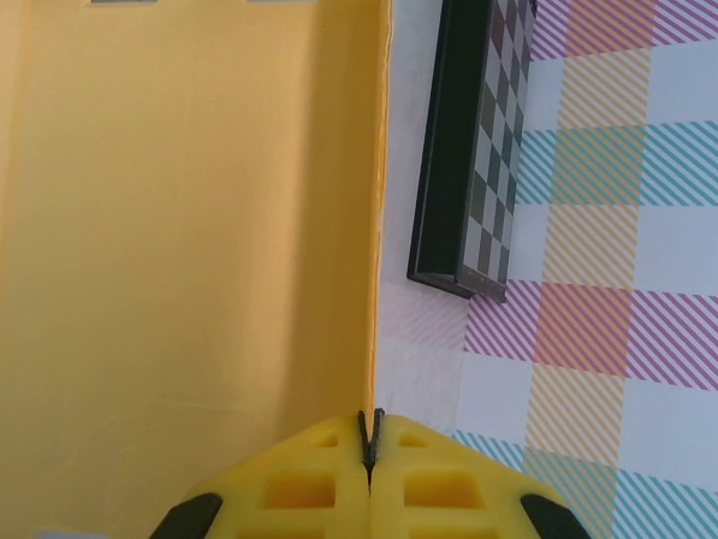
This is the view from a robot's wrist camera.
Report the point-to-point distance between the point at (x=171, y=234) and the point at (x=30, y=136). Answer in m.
0.060m.

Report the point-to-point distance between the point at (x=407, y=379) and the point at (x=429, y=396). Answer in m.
0.067m.

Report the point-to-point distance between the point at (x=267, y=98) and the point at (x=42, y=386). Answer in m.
0.122m.

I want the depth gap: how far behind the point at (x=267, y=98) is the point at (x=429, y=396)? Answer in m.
0.303m.

